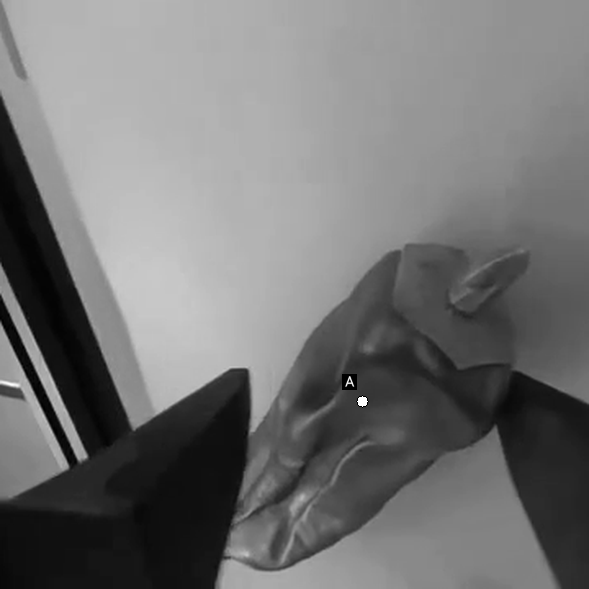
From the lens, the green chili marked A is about ten centimetres away.
